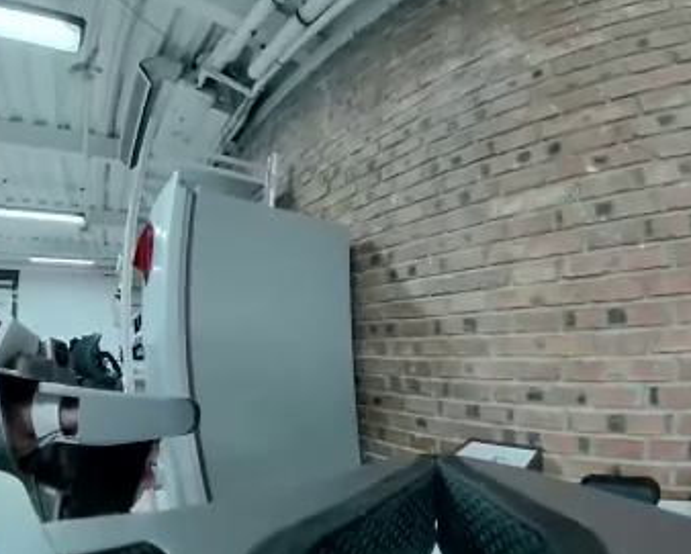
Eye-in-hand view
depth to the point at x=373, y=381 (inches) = 39.5
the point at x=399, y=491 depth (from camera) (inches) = 3.1
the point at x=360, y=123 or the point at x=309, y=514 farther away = point at x=360, y=123
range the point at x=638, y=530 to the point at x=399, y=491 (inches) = 2.6
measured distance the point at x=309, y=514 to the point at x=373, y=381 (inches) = 39.0
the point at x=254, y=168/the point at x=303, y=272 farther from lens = point at x=254, y=168
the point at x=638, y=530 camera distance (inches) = 1.4
